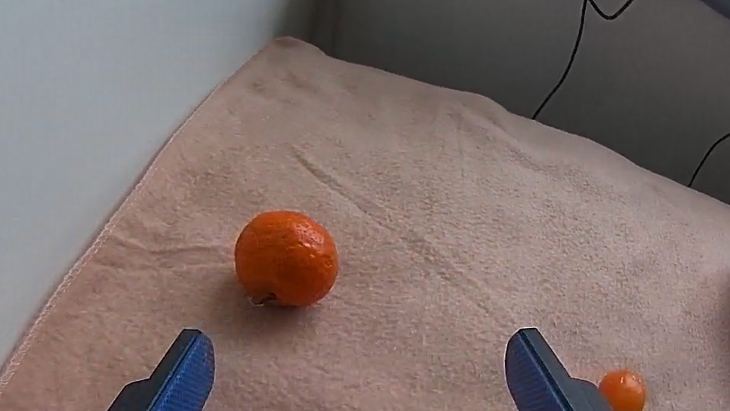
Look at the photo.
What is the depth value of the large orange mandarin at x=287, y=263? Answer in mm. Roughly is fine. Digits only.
167
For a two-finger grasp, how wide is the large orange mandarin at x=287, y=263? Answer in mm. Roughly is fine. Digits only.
39
